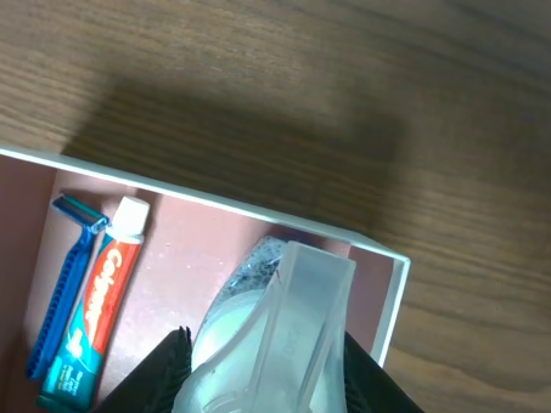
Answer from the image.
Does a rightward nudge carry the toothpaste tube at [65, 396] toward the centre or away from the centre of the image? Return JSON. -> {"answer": "toward the centre"}
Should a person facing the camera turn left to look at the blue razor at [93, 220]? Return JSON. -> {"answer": "no"}
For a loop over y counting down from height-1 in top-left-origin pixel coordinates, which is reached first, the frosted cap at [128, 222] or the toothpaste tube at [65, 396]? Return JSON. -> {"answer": "the toothpaste tube"}
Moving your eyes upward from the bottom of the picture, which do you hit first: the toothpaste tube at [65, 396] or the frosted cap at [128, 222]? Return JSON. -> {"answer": "the toothpaste tube"}
